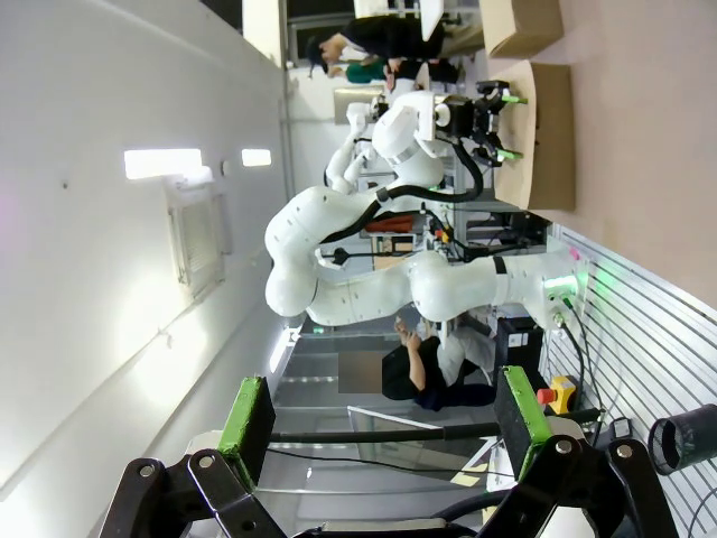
Say whether the box at column 549, row 135 is located less than 1 m from the camera that shot this.
A) Yes B) No
Answer: A
If you measured from the camera, would pixel column 559, row 117 or pixel column 179, row 126 be closer?
A) pixel column 559, row 117 B) pixel column 179, row 126
Answer: A
Does pixel column 106, row 167 or pixel column 592, row 492 sit farther from the camera?
A) pixel column 592, row 492 B) pixel column 106, row 167
Answer: B
Quick one: depth of pixel column 340, row 472?
A) 5.28 m B) 3.73 m C) 10.63 m D) 7.49 m
Answer: B
Distance of pixel column 138, row 324 from the lens?
A) 4.39 m B) 9.12 m C) 1.02 m D) 2.12 m
Answer: D
Pixel column 639, row 352 — depth?
A) 0.61 m B) 2.64 m C) 5.50 m D) 1.27 m
Answer: A
